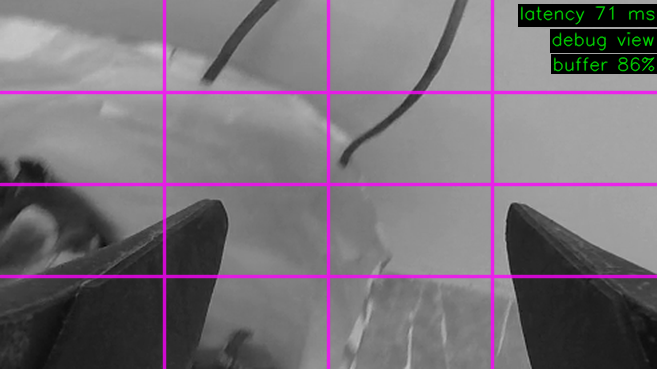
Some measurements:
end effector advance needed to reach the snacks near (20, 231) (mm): 54
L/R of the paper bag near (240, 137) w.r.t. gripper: left
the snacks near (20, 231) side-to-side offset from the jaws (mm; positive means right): -186
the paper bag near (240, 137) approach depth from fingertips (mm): 91
